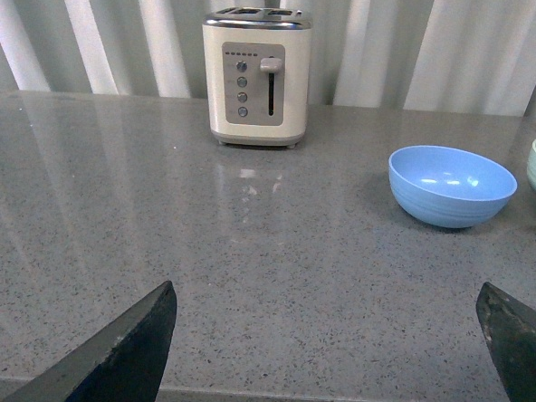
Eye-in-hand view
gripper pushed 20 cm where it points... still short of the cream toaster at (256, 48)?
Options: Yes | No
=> Yes
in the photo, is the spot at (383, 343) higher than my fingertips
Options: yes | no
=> no
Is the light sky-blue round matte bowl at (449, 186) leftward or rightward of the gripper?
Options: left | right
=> right
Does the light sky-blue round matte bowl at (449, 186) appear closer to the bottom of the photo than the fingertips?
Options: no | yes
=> no
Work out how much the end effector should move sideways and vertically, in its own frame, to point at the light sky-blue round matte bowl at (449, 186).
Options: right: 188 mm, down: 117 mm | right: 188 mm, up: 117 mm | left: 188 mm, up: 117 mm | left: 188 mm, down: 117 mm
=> right: 188 mm, down: 117 mm
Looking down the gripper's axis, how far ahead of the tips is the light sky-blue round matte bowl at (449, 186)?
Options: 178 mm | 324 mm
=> 324 mm
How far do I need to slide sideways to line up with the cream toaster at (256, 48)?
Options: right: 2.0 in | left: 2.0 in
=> left: 2.0 in
